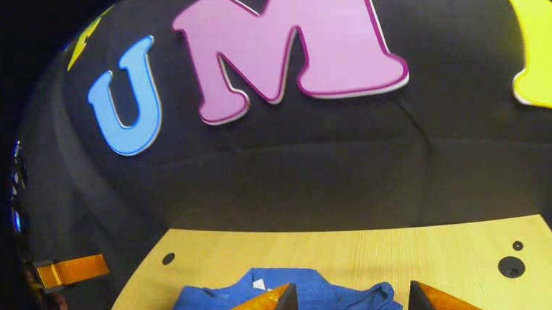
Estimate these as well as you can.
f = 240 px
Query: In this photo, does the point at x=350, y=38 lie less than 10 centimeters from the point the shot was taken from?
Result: no
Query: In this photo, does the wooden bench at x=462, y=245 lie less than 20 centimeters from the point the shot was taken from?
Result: no
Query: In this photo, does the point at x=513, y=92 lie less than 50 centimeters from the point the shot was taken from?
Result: yes
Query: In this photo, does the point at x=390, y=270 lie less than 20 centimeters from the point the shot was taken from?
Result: no
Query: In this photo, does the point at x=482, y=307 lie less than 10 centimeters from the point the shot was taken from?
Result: no
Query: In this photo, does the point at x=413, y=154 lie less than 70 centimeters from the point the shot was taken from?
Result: yes
